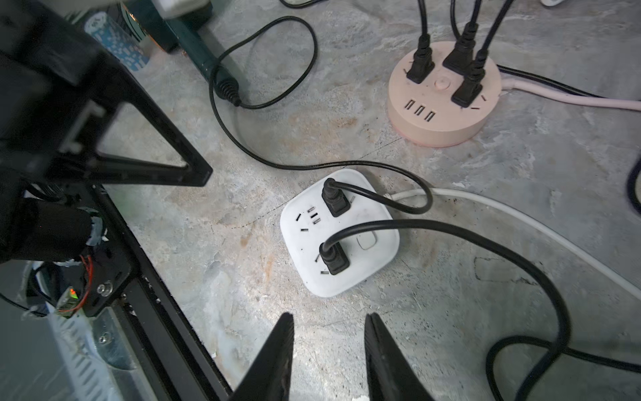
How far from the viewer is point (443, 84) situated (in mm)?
233

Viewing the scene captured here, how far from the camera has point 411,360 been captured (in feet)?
0.636

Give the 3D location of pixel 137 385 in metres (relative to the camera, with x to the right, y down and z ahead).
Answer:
(-0.191, 0.176, 0.227)

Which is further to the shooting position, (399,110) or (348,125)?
(348,125)

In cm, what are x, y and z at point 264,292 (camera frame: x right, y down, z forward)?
(-6.4, 9.1, 23.6)

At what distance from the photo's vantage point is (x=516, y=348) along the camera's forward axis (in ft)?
0.601

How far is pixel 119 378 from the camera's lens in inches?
9.15

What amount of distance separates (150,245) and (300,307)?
0.208 metres

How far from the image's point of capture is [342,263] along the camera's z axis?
0.194m

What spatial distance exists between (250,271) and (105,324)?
176 mm

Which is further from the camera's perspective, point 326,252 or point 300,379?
point 300,379

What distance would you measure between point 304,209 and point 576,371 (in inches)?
9.71

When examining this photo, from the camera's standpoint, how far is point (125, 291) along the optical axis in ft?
0.872

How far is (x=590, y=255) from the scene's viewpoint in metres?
0.189

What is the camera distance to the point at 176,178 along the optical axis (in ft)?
0.484

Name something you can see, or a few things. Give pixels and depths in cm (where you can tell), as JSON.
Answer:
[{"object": "square white hub", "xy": [319, 235]}, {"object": "round peach hub", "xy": [444, 97], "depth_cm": 23.0}]

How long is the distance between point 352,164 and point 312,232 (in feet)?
0.298
